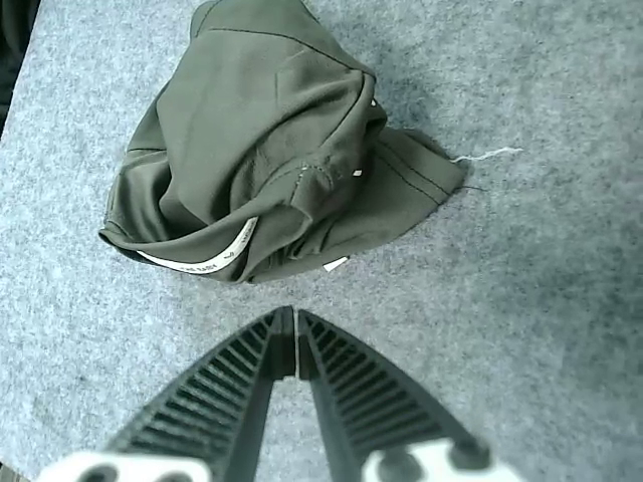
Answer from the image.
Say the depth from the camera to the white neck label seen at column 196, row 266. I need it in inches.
about 8.5in
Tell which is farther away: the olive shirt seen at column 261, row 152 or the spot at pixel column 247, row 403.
the olive shirt seen at column 261, row 152
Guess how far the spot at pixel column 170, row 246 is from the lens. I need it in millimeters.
about 207mm
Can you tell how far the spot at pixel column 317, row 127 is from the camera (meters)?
about 0.175m
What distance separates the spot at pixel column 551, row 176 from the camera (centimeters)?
about 20.6cm
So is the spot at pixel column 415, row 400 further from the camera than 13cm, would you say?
no
